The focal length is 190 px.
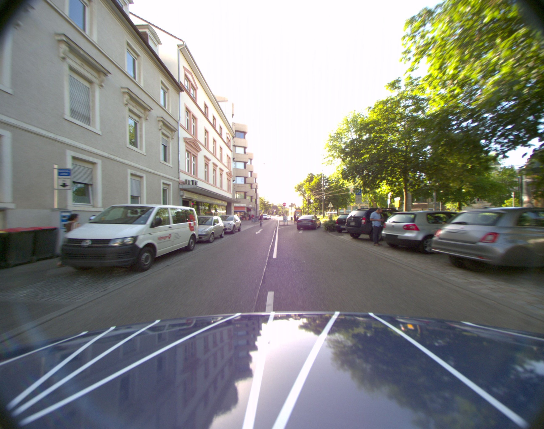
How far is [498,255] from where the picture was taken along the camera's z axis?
389cm

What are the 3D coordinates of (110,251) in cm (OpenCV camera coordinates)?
(-388, 84, 457)

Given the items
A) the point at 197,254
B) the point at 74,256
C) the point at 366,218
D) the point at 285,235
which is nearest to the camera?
the point at 74,256

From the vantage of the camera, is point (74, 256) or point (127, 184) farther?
point (127, 184)

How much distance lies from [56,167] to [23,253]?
3.34 meters

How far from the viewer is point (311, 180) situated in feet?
206

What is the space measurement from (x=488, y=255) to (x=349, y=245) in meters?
5.66

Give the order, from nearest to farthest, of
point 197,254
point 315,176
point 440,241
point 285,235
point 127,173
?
point 440,241
point 197,254
point 127,173
point 285,235
point 315,176

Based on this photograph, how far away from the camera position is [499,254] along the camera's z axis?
12.7 ft

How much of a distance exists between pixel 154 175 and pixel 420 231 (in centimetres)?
1431

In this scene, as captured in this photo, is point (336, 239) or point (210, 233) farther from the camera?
point (336, 239)

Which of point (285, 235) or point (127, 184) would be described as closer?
point (127, 184)

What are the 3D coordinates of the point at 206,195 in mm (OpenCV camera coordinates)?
(-7241, -2253, 20898)

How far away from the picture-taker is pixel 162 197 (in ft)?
43.3

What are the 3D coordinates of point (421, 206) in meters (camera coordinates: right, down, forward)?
(40.72, -2.65, 52.27)

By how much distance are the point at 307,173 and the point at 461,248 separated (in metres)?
62.4

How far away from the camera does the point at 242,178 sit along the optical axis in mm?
49842

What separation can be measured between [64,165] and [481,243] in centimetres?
1309

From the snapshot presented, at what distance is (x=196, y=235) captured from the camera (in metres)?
8.79

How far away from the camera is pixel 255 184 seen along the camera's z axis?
7057 cm

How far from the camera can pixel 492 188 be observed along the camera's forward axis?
29223 millimetres

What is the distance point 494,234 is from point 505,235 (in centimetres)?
16

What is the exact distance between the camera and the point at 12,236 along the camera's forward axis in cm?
528
